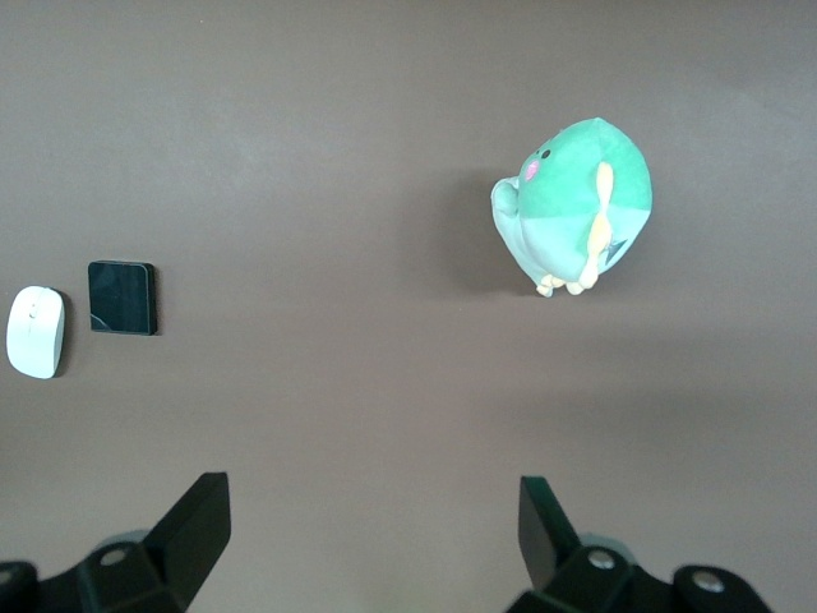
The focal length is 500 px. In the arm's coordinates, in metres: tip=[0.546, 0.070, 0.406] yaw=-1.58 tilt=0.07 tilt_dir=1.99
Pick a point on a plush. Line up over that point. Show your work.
Plush: at (577, 204)
Spot straight below the gripper: (421, 308)
Error right in the picture ≈ 0.124 m
Error up in the picture ≈ 0.104 m
Picture right, in the arm's axes = (cos(yaw), sin(yaw)) = (cos(-1.58), sin(-1.58)) = (-0.009, -1.000)
Picture up, in the arm's axes = (-sin(yaw), cos(yaw)) = (1.000, -0.009)
Move = error right * picture right + error up * picture up = 0.124 * (-0.009, -1.000) + 0.104 * (1.000, -0.009) = (0.103, -0.125) m
Target = tip + move = (0.546, 0.070) + (0.103, -0.125) = (0.649, -0.055) m
Distance to move = sqrt(0.103^2 + (-0.125)^2) = 0.162 m
Already lined up (within 0.02 m)? 0.162 >= 0.02, so no
